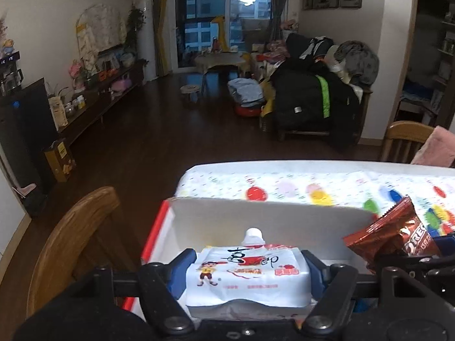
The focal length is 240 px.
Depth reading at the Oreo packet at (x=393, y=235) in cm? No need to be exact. Looking through the camera, the Oreo packet at (x=393, y=235) is about 15 cm away.
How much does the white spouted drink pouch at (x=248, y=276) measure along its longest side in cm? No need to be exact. The length of the white spouted drink pouch at (x=248, y=276) is about 7 cm.
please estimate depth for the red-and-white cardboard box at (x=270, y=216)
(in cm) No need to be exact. The red-and-white cardboard box at (x=270, y=216) sits 30 cm from the camera.
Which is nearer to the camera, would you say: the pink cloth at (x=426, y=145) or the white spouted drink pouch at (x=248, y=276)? Of the pink cloth at (x=426, y=145) and the white spouted drink pouch at (x=248, y=276), nearest the camera position is the white spouted drink pouch.
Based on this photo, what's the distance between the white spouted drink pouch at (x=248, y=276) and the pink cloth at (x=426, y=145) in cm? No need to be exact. The Euclidean distance from the white spouted drink pouch at (x=248, y=276) to the pink cloth at (x=426, y=145) measures 104 cm.
